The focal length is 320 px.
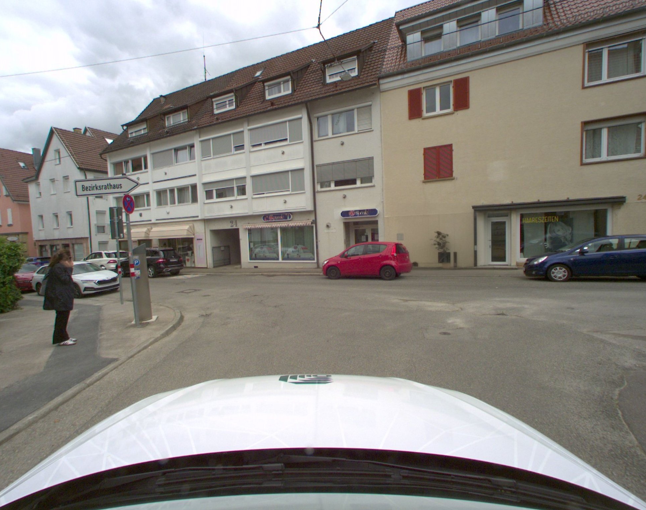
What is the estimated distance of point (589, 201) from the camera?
1327cm

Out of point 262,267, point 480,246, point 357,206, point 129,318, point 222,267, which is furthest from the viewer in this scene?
point 222,267

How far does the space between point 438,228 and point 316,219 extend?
20.8ft

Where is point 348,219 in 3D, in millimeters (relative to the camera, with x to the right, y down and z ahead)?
(1324, -1919, 17439)

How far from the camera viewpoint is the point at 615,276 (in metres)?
10.6

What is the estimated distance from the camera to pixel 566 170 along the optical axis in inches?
537

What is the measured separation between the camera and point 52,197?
94.3 ft

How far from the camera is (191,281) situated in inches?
617

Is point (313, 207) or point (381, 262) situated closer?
point (381, 262)

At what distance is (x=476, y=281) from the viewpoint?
11.9 metres

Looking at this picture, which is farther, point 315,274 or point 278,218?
point 278,218

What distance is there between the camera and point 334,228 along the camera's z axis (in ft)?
58.4

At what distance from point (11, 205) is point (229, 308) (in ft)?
129

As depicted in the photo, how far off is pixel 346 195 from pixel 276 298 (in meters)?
9.03

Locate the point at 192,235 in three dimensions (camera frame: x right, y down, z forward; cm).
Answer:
(-911, -134, 2171)

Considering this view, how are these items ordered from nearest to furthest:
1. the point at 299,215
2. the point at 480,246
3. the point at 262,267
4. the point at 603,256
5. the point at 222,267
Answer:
1. the point at 603,256
2. the point at 480,246
3. the point at 299,215
4. the point at 262,267
5. the point at 222,267

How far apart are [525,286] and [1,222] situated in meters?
48.5

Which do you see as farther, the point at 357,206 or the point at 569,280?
the point at 357,206

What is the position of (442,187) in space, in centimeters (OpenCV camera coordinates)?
(556, -312, 1549)

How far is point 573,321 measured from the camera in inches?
259

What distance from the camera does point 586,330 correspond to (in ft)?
20.0

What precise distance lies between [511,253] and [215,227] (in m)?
16.9

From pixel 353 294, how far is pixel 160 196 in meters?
19.6
